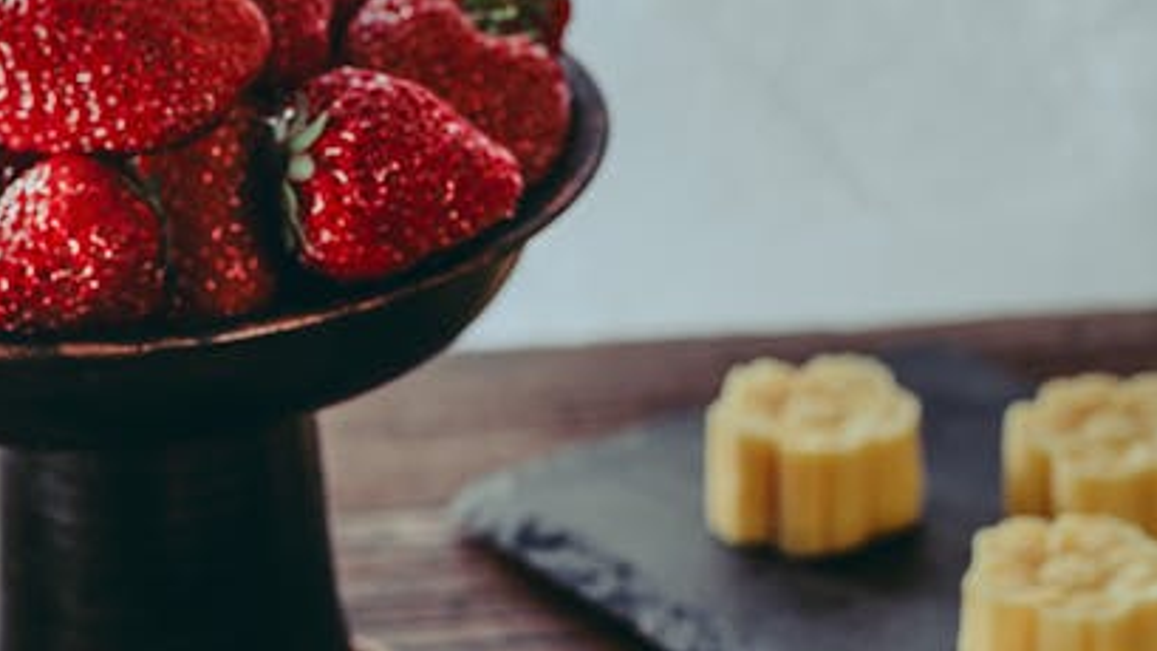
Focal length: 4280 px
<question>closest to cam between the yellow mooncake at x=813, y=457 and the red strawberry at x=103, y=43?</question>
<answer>red strawberry</answer>
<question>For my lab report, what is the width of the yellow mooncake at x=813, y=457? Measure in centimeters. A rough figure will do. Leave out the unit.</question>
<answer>5</answer>
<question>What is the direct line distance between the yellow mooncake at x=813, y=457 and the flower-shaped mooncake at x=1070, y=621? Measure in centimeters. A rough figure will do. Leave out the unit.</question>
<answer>10</answer>
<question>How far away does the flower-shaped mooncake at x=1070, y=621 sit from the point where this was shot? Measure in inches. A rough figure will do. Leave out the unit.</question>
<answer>32</answer>
